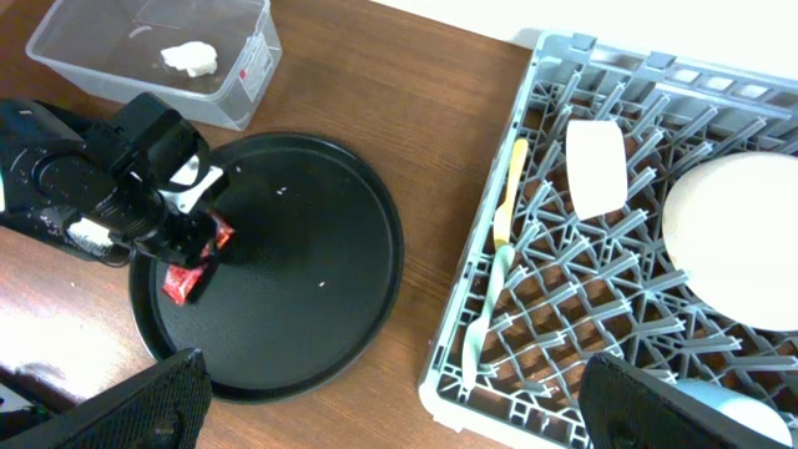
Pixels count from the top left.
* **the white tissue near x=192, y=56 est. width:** 4.9 cm
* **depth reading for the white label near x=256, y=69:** 58.4 cm
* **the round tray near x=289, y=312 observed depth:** 51.7 cm
